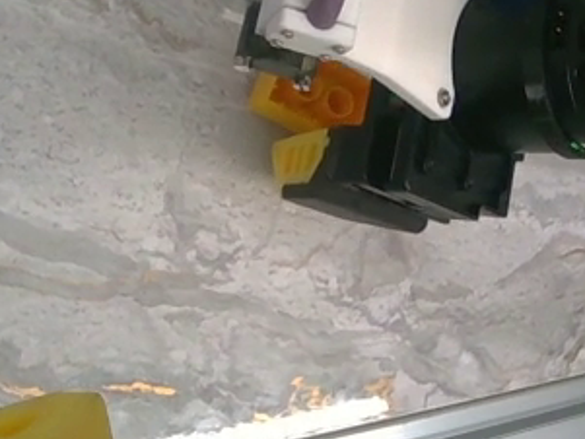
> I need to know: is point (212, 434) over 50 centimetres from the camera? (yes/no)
no
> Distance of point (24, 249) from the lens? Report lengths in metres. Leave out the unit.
0.283
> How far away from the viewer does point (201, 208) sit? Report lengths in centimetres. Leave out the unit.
31.4
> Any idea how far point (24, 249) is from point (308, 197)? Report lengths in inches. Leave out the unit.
4.1
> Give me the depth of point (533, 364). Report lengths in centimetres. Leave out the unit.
39.4
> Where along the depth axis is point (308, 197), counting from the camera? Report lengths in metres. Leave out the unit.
0.276
